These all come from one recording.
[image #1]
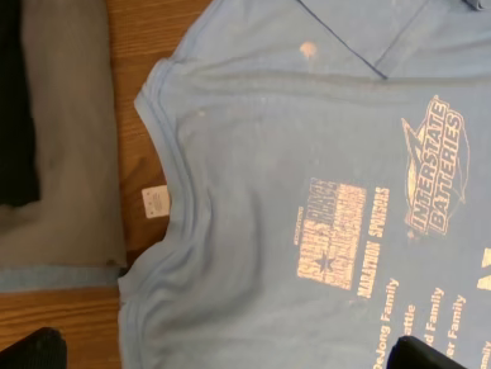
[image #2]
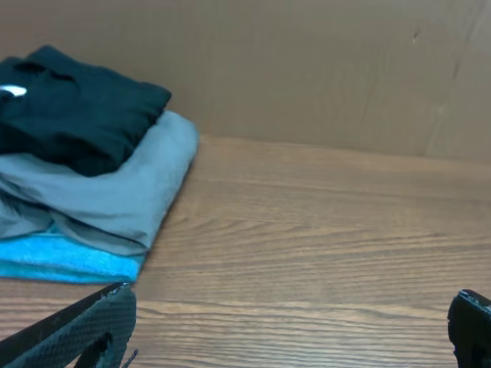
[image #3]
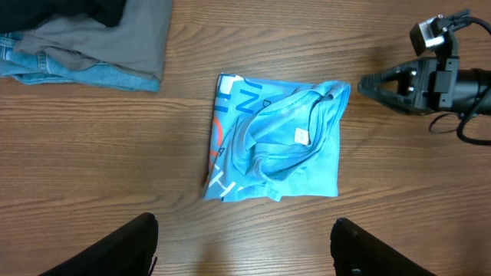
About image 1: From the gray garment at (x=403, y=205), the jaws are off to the left as seen in the photo.
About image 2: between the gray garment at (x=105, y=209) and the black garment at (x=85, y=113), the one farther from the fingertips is the black garment.
